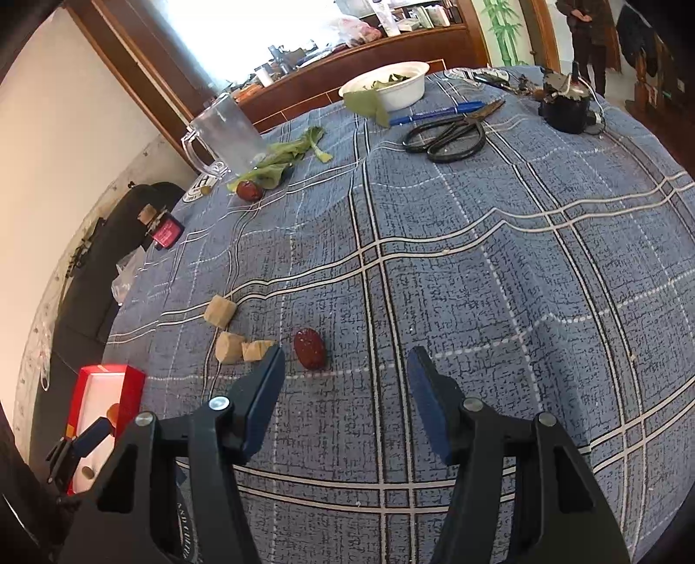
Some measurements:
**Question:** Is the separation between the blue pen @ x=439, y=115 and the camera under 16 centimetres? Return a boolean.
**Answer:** false

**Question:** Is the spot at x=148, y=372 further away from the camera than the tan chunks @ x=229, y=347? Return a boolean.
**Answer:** true

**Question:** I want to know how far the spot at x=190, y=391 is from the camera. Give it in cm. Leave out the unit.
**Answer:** 20.1

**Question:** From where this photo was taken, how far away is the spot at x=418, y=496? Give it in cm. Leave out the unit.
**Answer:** 9.9

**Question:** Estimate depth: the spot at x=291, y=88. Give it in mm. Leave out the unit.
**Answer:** 715

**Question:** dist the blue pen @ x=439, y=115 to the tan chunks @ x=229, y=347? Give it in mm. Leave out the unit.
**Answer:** 350

